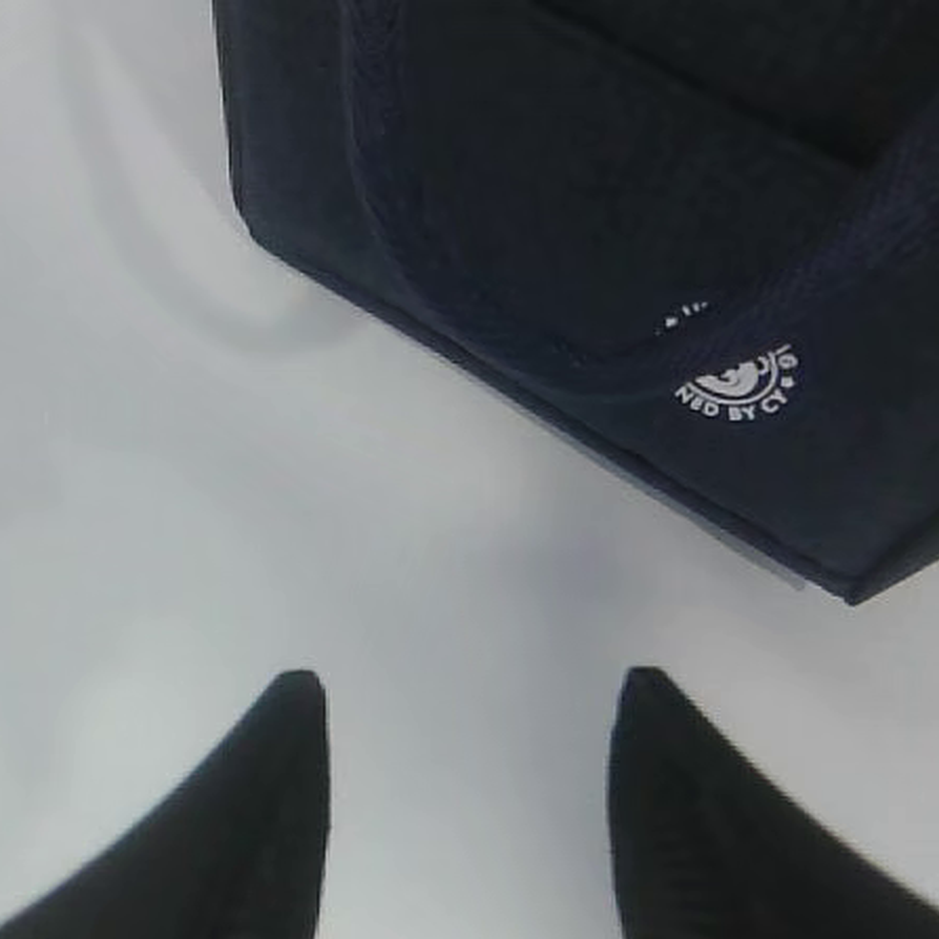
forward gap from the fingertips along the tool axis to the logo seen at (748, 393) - 135 mm.
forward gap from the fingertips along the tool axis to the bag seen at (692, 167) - 117 mm.
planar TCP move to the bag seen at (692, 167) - Right 45 mm, up 58 mm.
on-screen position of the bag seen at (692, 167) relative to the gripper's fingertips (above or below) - Above.
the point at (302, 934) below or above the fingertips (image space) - Below.
